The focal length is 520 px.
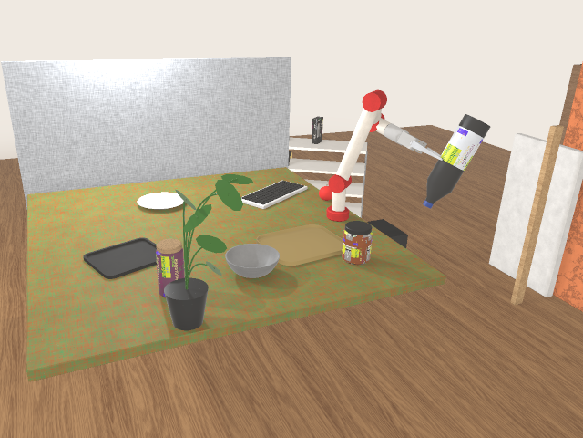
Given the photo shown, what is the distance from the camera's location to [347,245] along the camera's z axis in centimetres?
157.3

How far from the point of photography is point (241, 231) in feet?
5.877

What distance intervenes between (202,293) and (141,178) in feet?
3.738

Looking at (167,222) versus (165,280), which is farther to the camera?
(167,222)

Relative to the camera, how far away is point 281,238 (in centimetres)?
173.9

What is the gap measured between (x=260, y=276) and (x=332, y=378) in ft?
3.631

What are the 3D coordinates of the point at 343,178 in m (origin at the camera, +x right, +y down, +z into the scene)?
(0.186, -0.144, 1.844)

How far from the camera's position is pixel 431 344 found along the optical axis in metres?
2.658

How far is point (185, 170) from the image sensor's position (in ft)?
7.518

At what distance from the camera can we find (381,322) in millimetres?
2826

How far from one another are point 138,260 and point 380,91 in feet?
3.096

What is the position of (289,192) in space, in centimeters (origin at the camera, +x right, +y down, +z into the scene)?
(-0.9, -11.0, 212.4)

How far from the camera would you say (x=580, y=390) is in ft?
7.788

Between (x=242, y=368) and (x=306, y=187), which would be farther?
(x=242, y=368)

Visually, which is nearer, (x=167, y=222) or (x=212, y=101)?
(x=167, y=222)

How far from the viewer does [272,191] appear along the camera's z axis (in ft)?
6.982

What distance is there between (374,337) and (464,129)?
1.415 meters
